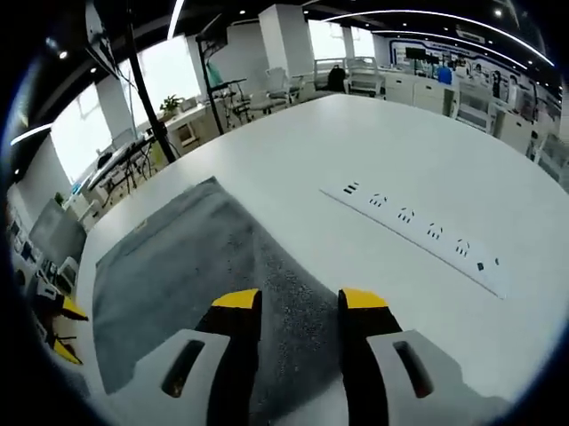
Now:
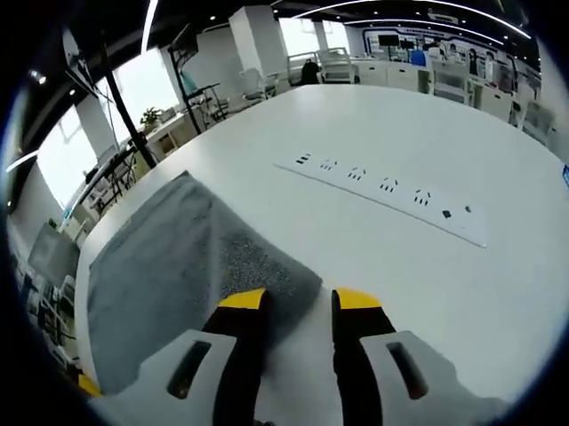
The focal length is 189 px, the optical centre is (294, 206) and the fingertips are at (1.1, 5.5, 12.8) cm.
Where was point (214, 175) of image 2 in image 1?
[237, 180]
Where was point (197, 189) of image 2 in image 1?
[227, 203]
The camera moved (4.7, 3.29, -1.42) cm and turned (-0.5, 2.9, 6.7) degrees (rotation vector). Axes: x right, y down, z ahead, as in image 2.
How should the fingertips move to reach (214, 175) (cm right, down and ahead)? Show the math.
In image 1: (237, 180)
Lens distortion: too large to triangulate
Depth ≈ 30.2 cm
Right of the camera ≈ -13.8 cm
Down from the camera ≈ -5.4 cm
From the fingertips = (right, down, depth) − fingertips = (-13.8, -5.4, 30.2) − (1.1, 5.5, 12.8) = (-14.9, -10.9, 17.4) cm
Is that point where the fingertips would close? no
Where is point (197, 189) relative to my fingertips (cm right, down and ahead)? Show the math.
In image 1: (227, 203)
Lens distortion: too large to triangulate
Depth ≈ 27.8 cm
Right of the camera ≈ -15.8 cm
Down from the camera ≈ -2.8 cm
From the fingertips = (right, down, depth) − fingertips = (-15.8, -2.8, 27.8) − (1.1, 5.5, 12.8) = (-16.9, -8.3, 15.0) cm
Is that point where the fingertips would close? no
